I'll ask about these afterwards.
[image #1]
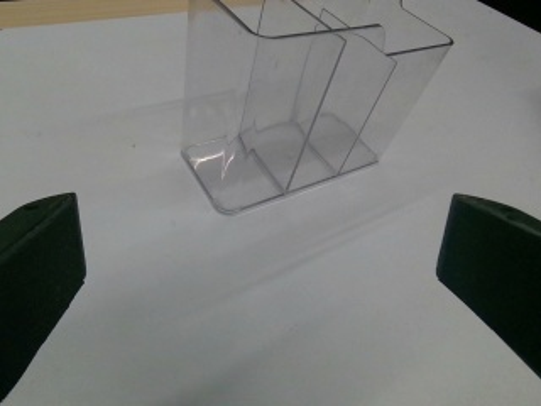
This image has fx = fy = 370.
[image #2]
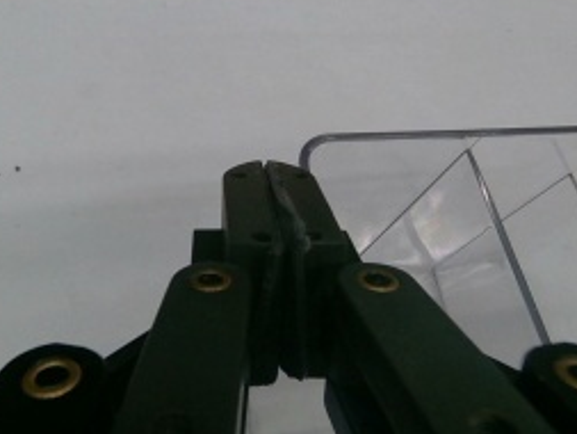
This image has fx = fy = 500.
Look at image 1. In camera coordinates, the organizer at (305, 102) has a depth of 165 millimetres.
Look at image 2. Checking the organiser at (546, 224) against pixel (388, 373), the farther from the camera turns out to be the organiser at (546, 224).
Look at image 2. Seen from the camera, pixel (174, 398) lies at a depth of 54 millimetres.
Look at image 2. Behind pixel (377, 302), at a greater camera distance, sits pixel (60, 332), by 95 millimetres.
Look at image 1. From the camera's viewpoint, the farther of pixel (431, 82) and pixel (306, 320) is pixel (431, 82).
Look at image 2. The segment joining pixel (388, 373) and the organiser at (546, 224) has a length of 208 millimetres.
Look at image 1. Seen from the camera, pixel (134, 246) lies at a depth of 175 millimetres.
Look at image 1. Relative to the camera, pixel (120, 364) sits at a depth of 140 millimetres.
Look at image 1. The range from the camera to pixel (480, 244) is 85 millimetres.
